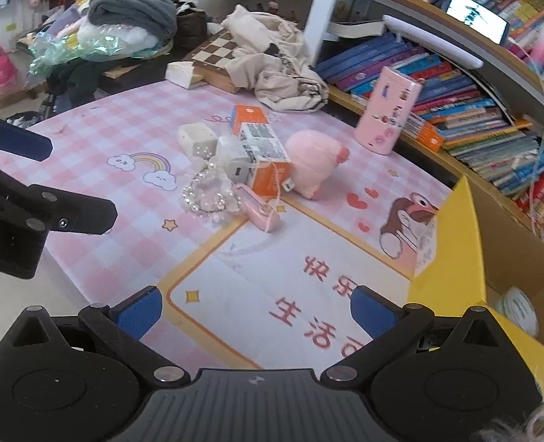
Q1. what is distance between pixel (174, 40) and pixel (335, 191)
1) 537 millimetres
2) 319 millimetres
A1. 1) 537 millimetres

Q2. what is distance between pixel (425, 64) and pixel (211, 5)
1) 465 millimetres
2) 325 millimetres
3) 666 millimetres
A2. 3) 666 millimetres

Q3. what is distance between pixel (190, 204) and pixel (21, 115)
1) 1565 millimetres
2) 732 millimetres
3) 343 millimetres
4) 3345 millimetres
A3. 1) 1565 millimetres

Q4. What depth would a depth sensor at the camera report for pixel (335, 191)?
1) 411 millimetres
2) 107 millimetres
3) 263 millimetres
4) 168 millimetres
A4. 1) 411 millimetres

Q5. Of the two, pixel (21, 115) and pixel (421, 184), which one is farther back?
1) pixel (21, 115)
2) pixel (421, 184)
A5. 1) pixel (21, 115)

